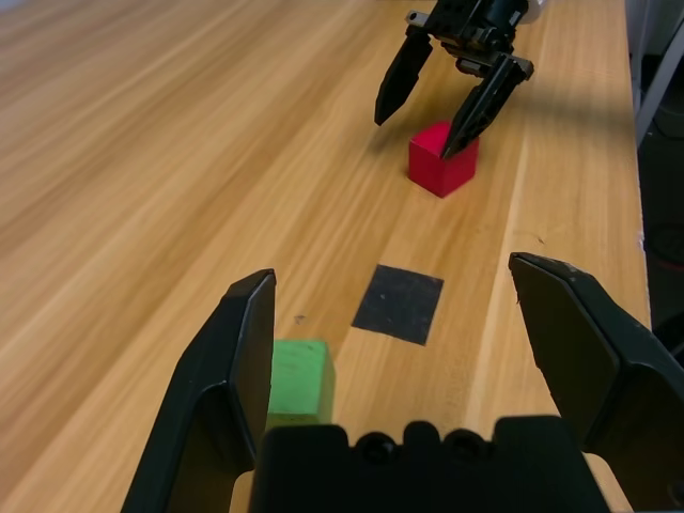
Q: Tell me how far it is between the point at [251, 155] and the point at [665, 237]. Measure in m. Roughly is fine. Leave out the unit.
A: 1.31
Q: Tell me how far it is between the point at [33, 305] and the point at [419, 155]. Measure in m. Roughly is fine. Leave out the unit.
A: 0.31
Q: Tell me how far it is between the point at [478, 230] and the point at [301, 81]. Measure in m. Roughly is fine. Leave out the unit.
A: 0.30
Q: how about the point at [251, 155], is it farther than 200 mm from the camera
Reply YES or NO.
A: YES
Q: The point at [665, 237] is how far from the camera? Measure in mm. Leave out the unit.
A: 1222
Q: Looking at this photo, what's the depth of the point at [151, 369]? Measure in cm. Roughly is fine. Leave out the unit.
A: 27
